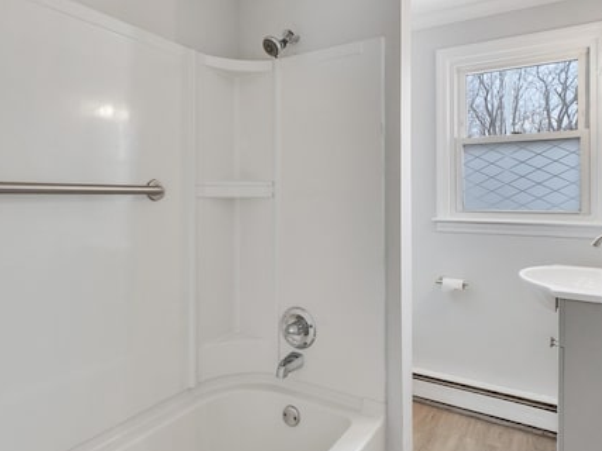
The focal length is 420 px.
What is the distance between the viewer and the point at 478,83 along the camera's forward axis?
270 cm

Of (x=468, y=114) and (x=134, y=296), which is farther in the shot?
(x=468, y=114)

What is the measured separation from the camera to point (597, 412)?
1.58 m

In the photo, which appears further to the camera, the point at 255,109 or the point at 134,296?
the point at 255,109

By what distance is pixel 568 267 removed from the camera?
2228mm

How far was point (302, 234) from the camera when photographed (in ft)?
6.09

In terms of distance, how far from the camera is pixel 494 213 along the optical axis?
263cm

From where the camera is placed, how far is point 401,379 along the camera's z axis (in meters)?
1.68

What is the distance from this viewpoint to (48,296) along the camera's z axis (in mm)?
1249

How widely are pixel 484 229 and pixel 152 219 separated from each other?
6.45 feet

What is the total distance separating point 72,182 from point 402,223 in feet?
3.93

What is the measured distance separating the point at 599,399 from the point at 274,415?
1243mm

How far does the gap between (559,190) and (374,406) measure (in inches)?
66.9

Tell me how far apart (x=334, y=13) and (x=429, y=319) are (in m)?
1.94

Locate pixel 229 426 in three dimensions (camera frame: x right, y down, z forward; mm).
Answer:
(-315, 874, 1805)

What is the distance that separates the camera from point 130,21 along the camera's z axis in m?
1.55

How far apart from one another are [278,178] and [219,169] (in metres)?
0.27

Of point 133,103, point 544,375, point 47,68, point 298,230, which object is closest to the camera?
point 47,68

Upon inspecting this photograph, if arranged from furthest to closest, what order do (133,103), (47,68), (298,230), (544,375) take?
(544,375), (298,230), (133,103), (47,68)

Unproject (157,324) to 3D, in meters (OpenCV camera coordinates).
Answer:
(-0.56, 0.39, 1.62)

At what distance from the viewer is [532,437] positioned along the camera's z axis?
235 centimetres

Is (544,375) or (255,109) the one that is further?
(544,375)

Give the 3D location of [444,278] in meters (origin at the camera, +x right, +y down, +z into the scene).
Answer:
(0.91, 0.34, 2.72)
